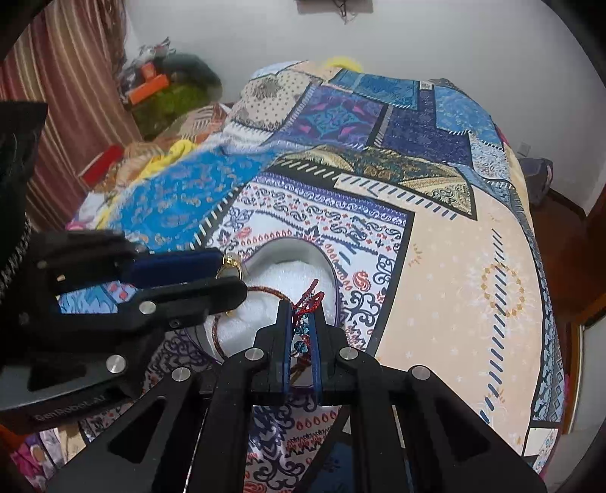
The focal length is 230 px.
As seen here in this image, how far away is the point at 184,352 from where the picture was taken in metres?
0.143

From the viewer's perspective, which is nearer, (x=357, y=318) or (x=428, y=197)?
(x=357, y=318)

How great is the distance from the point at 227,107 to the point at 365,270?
3.287 feet

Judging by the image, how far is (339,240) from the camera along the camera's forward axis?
19.6 cm

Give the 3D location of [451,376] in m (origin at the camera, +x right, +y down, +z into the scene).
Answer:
(0.107, 0.086, 0.116)

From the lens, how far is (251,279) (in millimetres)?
155

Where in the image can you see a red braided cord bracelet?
(309, 300)

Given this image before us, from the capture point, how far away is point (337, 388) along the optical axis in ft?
0.215

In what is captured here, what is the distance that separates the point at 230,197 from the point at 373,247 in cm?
15.2

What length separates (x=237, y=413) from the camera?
0.170 feet

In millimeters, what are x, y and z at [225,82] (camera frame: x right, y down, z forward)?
(-515, -1238, 1338)

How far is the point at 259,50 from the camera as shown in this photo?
3.520ft

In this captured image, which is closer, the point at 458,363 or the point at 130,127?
the point at 458,363

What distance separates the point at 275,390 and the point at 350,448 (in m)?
0.088

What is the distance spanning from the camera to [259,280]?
6.13 inches

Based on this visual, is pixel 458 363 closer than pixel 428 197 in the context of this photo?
Yes

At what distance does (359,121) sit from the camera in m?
0.422
